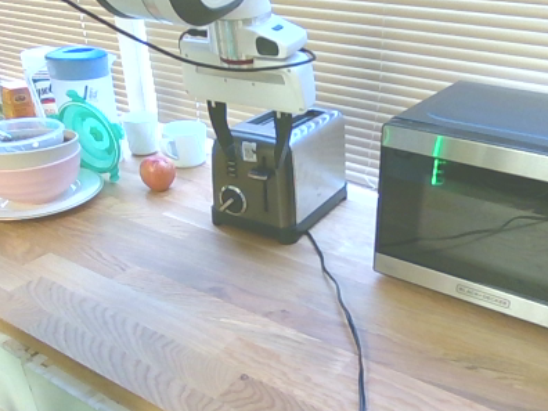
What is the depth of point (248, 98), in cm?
75.4
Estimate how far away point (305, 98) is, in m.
0.71
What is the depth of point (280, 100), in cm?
73.3
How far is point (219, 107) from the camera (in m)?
0.79
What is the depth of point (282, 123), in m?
0.76
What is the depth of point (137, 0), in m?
0.61
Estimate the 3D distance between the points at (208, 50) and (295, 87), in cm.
13.4
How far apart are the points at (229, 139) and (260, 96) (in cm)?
10.5
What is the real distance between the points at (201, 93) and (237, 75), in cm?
7.4
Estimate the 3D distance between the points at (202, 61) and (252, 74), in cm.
7.9
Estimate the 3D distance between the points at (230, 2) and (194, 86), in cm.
19.3
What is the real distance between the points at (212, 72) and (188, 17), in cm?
16.1
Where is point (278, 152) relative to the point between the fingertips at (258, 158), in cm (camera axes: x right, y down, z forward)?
3.5, -0.2, -3.7
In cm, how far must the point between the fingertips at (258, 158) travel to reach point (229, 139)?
5.2
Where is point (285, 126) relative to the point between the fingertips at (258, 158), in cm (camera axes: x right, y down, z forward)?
4.7, -3.4, -6.8
